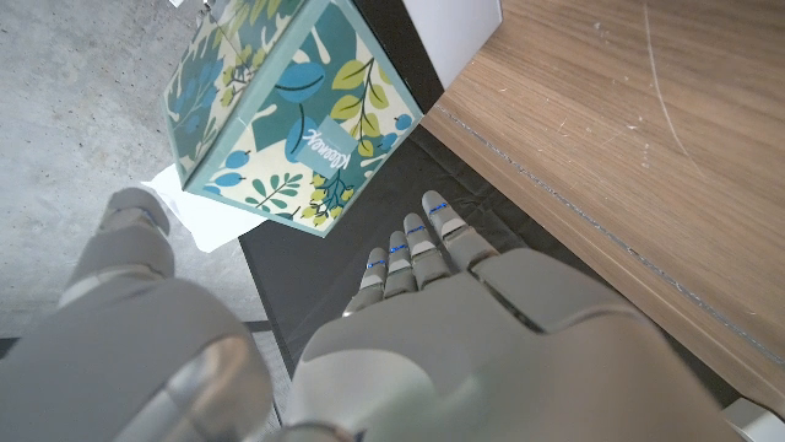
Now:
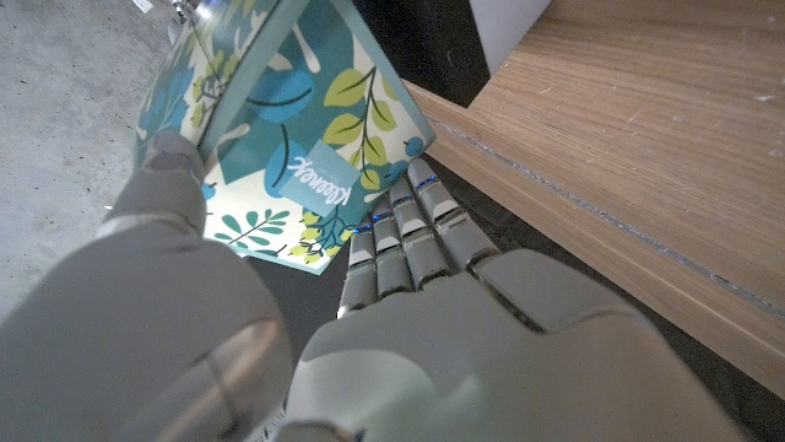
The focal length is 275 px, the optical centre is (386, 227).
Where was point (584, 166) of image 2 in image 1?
[537, 153]
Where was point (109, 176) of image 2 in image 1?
[100, 131]
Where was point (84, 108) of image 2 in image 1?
[68, 60]
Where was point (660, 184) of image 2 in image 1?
[587, 176]
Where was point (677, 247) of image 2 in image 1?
[605, 225]
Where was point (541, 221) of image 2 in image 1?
[513, 194]
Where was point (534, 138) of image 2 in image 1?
[499, 125]
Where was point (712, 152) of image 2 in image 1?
[612, 158]
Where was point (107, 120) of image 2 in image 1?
[93, 74]
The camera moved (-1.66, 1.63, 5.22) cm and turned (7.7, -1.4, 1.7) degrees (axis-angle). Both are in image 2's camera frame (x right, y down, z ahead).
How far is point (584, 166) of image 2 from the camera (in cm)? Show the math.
Same point in image 1: (537, 153)
Lens distortion: small
Without the rotation = (537, 153) rotated by (-7.7, 1.4, -1.7) degrees = (540, 186)
Shift in x = 540 - 584 = -44 px
Pixels from centre = 540 - 386 = 154 px
Depth = (focal length × move right - pixels from centre × move ahead) / shift = (275 × (-1.66) - 154 × 5.22) / (-44) = (-456.5 - 803.88) / (-44) = -1260.38 / (-44) = 28.6 cm
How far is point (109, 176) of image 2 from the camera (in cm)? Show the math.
Same point in image 1: (100, 131)
Lens distortion: small, but non-square pixels can throw off triangulation
Depth ≈ 82.5 cm
